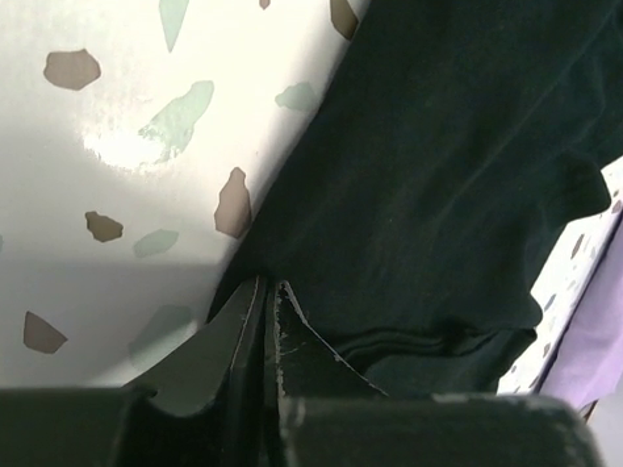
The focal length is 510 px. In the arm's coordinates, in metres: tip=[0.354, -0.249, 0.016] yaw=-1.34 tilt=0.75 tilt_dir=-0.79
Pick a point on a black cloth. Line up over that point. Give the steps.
Black cloth: pixel (484, 73)
Where the gripper would land: (253, 276)
Error right in the picture ≈ 0.087 m
Error up in the picture ≈ 0.051 m
Picture right, in the arm's axes = (cos(yaw), sin(yaw)) = (cos(-1.34), sin(-1.34)) = (0.229, -0.973)
Picture up, in the arm's axes = (-sin(yaw), cos(yaw)) = (0.973, 0.229)
Move = error right × picture right + error up × picture up = 0.087 × (0.229, -0.973) + 0.051 × (0.973, 0.229) = (0.070, -0.073) m
Target = tip + move = (0.354, -0.249) + (0.070, -0.073) = (0.424, -0.322) m
Length of the move = √(0.070² + (-0.073)²) = 0.101 m
Lined up to begin with (within 0.02 m)? 0.101 ≥ 0.02, so no
